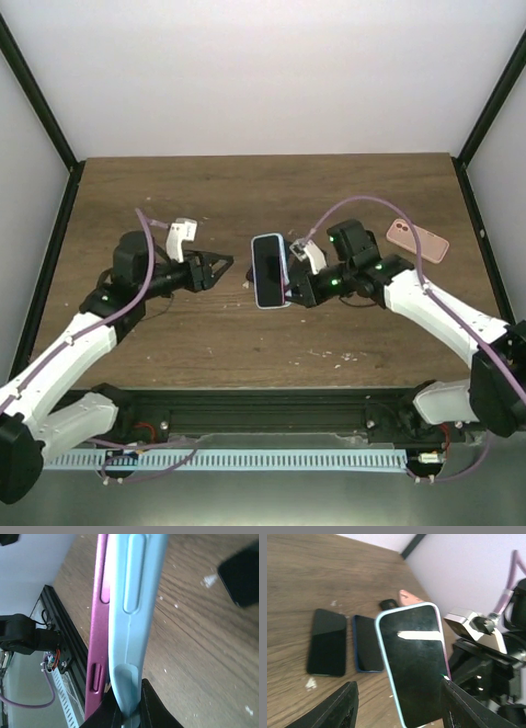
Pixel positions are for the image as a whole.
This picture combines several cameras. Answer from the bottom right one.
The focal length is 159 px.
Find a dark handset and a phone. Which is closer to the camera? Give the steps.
Dark handset: at (327, 641), depth ≈ 31.9 cm
Phone: at (412, 663), depth ≈ 18.1 cm
Comparison: 18.1 < 31.9
Answer: phone
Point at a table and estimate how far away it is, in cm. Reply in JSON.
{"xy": [327, 574], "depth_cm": 42.3}
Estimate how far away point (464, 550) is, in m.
0.680
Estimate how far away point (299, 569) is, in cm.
37.3
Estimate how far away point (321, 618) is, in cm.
33.6
